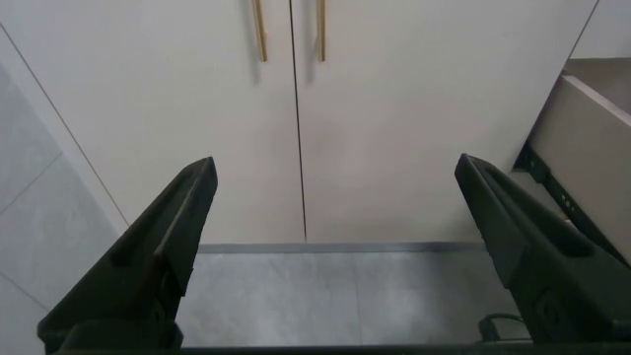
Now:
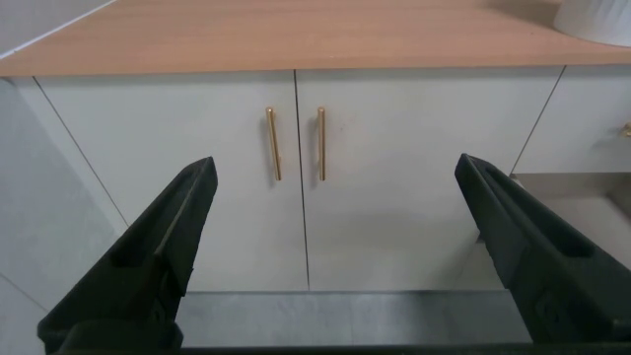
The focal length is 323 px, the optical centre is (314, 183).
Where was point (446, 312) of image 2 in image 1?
[465, 270]
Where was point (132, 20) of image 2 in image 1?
out of view
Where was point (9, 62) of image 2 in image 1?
out of view
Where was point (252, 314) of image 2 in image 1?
[240, 274]
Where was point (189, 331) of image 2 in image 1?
hidden
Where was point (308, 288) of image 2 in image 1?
[304, 240]
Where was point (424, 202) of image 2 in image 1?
[448, 107]
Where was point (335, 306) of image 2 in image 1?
[337, 265]
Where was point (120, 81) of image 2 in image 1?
out of view
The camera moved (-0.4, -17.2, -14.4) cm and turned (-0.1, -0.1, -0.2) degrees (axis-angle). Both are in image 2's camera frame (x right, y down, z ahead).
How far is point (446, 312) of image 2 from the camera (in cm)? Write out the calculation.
Same point in image 1: (465, 270)
Lens distortion: small
With the camera's turn undone = (465, 270) rotated by (0.1, 0.1, 0.2) degrees = (465, 270)
Shift in y = 270 - 312 = -42 px
Pixels from centre = 270 - 183 = 87 px
Depth = (focal length · move down - pixels from centre · move ahead) / shift = (323 · (-17.2) - 87 · (-14.4)) / (-42) = (-5555.6 - (-1252.8)) / (-42) = -4302.8 / (-42) = 102.4 cm
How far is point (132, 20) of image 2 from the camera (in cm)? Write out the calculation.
Same point in image 1: out of view, so can't triangulate
Depth by eye ≈ 63.6 cm
